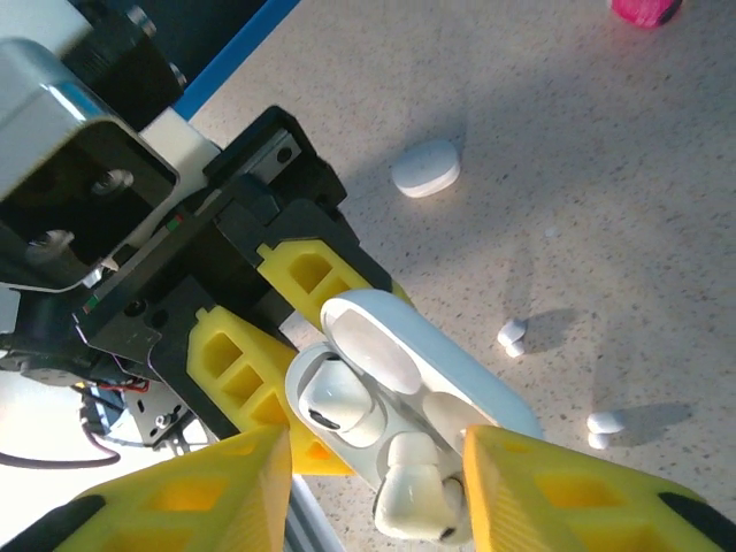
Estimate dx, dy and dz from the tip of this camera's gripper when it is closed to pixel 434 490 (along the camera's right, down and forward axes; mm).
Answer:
(13, 11, 5)

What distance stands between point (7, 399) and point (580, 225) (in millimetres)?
702

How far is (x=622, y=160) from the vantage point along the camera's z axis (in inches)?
13.54

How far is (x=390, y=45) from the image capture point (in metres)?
0.49

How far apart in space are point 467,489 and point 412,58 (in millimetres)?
465

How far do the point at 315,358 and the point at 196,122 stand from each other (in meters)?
0.57

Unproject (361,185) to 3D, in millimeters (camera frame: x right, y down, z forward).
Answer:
(-8, -93, 441)

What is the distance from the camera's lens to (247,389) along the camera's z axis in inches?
4.97

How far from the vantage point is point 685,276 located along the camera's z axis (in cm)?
30.2

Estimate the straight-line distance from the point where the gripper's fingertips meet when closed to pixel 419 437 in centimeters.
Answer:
1.5

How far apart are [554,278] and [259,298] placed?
0.25 metres

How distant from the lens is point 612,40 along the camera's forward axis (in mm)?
379

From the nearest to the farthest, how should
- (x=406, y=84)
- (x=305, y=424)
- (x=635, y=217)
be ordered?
(x=305, y=424), (x=635, y=217), (x=406, y=84)

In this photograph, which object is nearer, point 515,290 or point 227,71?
point 515,290

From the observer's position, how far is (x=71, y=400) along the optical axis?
0.53m

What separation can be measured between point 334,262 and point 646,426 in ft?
0.87

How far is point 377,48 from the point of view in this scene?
49.2 cm

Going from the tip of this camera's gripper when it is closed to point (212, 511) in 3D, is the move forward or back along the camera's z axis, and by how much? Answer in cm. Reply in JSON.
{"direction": "back", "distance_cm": 3.3}

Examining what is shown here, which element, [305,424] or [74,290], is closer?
[305,424]

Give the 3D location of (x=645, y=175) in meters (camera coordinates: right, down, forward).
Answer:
(0.206, -0.079, 0.333)

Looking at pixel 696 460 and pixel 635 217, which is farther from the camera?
pixel 635 217

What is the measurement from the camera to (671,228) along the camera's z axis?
0.32 m

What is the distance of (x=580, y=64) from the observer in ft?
1.26

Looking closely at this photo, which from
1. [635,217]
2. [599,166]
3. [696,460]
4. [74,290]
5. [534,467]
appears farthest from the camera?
[74,290]

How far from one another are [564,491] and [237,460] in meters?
0.05

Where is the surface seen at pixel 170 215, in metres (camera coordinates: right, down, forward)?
(-0.064, -0.021, 0.144)

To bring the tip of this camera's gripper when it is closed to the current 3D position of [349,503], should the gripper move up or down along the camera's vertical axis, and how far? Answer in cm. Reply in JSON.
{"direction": "down", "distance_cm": 13.8}
